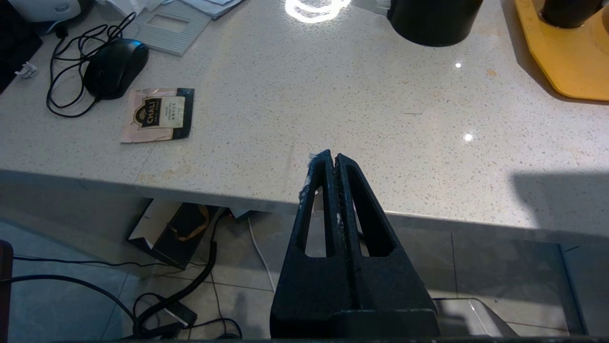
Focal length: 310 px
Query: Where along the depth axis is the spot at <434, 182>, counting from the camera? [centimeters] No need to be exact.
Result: Somewhere near 37 centimeters.
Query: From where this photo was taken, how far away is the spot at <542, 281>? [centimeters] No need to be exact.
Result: It's 103 centimeters away.
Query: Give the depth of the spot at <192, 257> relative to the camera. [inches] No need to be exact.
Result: 45 inches.
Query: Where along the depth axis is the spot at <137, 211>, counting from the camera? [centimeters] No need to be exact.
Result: About 88 centimeters.
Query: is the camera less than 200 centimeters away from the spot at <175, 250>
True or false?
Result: true
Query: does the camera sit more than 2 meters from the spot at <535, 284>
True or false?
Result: false
